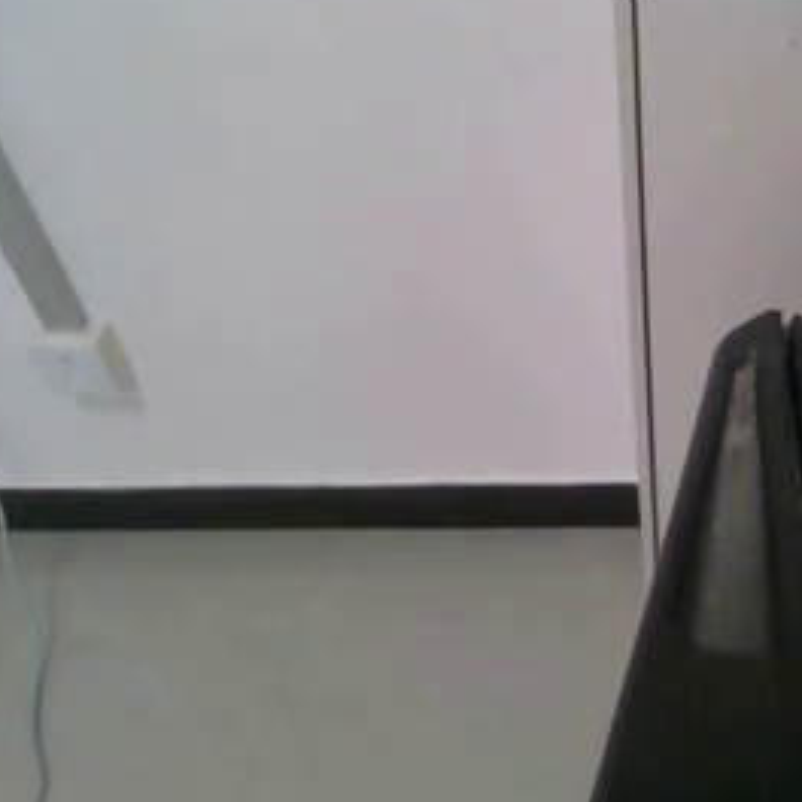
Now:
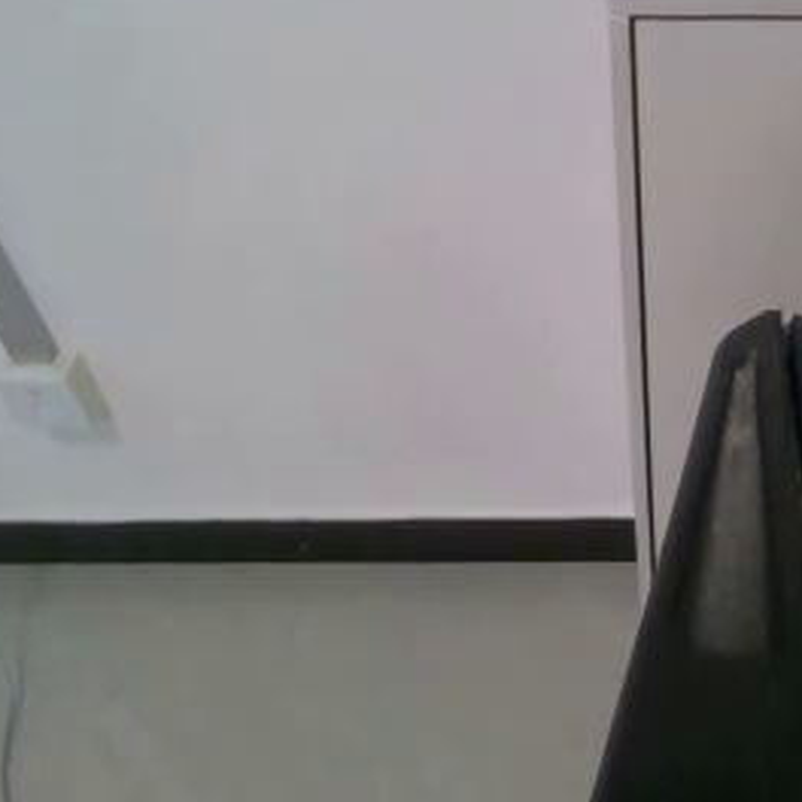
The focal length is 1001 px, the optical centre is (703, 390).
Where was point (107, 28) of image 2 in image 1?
[142, 8]
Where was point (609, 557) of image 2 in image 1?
[614, 522]
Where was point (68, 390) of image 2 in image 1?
[97, 357]
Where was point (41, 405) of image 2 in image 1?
[71, 372]
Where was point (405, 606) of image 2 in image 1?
[418, 568]
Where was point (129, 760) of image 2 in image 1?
[156, 712]
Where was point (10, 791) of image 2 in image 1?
[44, 741]
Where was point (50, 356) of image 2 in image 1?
[80, 325]
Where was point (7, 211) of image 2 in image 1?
[44, 183]
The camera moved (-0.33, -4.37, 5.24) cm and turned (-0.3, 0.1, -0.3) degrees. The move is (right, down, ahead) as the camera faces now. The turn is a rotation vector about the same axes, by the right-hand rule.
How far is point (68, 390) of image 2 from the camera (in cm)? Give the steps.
Same point in image 1: (97, 357)
Lens distortion: small
With the camera's turn undone = (97, 357) rotated by (0.3, -0.1, 0.3) degrees = (95, 349)
Shift in y = 349 − 390 = -41 px
Pixels from centre = 349 − 390 = -41 px
Depth = (focal length × move down − pixels from centre × move ahead) / shift = (1001 × (-4.37) − (-41) × 5.24) / (-41) = (-4374.37 − (-214.84)) / (-41) = -4159.53 / (-41) = 101.5 cm
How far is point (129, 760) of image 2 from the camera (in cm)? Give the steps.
Same point in image 1: (156, 712)
Lens distortion: small
With the camera's turn undone = (156, 712) rotated by (0.3, -0.1, 0.3) degrees = (153, 704)
Shift in y = 704 − 760 = -56 px
Pixels from centre = 704 − 390 = 314 px
Depth = (focal length × move down − pixels from centre × move ahead) / shift = (1001 × (-4.37) − 314 × 5.24) / (-56) = (-4374.37 − 1645.36) / (-56) = -6019.73 / (-56) = 107.5 cm
